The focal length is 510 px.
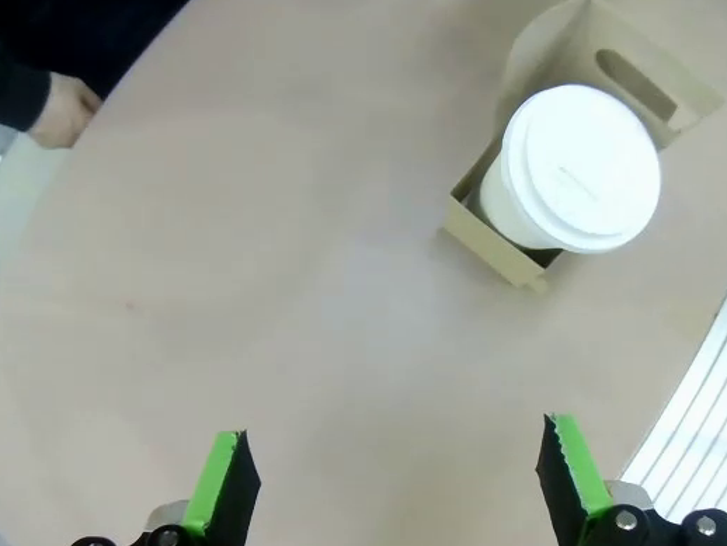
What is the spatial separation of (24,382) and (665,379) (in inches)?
24.24

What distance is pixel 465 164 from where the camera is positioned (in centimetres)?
42.2

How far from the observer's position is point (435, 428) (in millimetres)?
394

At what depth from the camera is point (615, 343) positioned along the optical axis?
0.39m

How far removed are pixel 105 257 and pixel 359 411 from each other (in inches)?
10.90

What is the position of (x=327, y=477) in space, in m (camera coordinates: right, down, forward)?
(-0.031, 0.168, 0.396)

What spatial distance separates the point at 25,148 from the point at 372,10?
58.21 inches

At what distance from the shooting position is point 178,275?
1.416 feet

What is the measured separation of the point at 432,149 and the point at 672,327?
26.3 cm

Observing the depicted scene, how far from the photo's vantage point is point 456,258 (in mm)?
412

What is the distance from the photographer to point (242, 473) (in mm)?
124

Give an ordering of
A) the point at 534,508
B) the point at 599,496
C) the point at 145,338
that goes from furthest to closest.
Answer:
the point at 145,338, the point at 534,508, the point at 599,496

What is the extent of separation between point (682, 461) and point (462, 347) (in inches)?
13.98

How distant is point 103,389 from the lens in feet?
1.39

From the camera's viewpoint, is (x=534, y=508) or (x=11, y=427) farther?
(x=11, y=427)

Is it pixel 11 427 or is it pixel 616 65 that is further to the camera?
pixel 11 427

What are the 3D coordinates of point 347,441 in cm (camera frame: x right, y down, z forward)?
(-1.4, 13.7, 39.9)

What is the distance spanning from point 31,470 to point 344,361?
1.168ft

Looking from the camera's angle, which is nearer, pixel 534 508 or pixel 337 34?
pixel 534 508

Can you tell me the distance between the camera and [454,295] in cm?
40.8

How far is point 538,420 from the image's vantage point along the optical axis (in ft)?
1.27

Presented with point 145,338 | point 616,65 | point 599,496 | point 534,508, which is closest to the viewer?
point 599,496

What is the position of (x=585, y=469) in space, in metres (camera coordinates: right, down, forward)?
(0.051, 0.045, 0.103)
